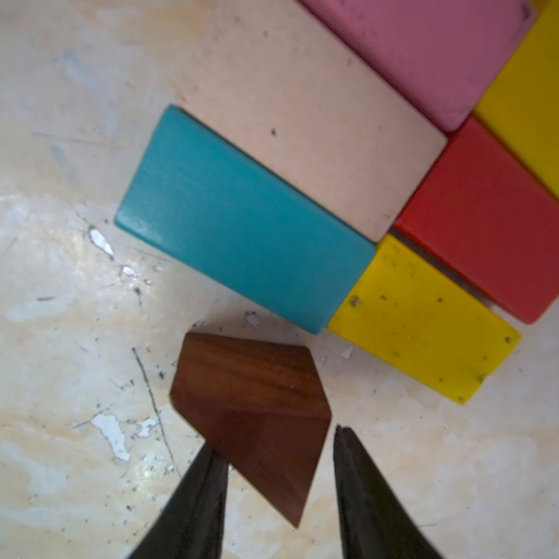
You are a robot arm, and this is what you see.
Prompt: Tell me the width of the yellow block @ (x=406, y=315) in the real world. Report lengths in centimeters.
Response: 3.0 centimeters.

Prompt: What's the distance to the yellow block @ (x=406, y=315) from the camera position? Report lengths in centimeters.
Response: 9.4 centimeters.

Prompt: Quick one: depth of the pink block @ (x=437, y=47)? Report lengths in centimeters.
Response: 7.1 centimeters.

